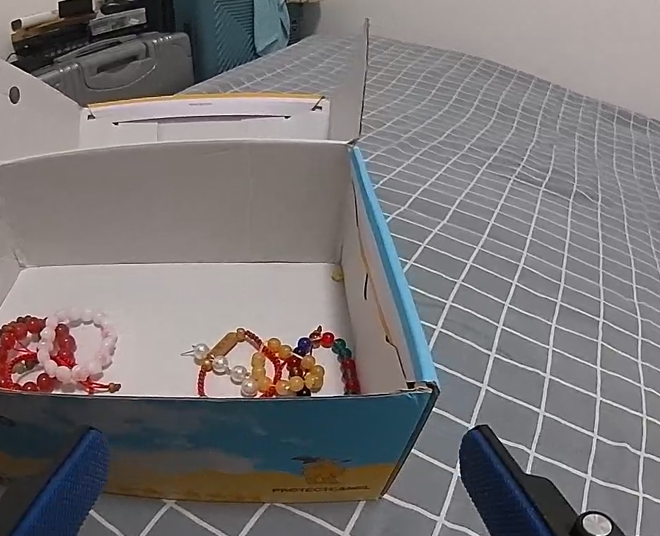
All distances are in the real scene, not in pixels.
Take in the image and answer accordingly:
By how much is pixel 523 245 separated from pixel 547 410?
9.44 inches

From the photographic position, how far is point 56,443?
0.172 meters

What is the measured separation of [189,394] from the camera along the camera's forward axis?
0.925ft

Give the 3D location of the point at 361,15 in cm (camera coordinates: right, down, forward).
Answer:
(11.6, -80.0, 121.3)

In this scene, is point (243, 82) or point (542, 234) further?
point (243, 82)

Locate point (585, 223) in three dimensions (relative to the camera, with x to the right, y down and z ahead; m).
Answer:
(0.370, -0.072, 0.554)

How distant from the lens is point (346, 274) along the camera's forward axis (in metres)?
0.367

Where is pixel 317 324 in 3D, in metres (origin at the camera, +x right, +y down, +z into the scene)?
(-0.009, 0.045, 0.345)

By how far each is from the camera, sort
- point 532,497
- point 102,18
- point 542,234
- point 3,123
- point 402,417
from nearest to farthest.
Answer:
point 532,497, point 402,417, point 3,123, point 542,234, point 102,18

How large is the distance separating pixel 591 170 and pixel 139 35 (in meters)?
1.034

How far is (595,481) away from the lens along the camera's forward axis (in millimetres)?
242

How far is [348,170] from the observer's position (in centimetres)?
35.2

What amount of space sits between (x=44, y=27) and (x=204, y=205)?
2.639 feet

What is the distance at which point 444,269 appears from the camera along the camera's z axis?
16.50 inches

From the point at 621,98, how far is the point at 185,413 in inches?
51.76

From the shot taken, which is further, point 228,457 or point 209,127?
point 209,127

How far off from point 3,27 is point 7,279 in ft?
2.634

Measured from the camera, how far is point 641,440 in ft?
0.866

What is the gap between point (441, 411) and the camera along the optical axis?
0.287 m

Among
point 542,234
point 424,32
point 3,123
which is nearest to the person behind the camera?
point 3,123

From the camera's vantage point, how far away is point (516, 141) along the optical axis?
780 millimetres

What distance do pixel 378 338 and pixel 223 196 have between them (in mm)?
188

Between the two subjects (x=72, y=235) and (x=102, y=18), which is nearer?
(x=72, y=235)
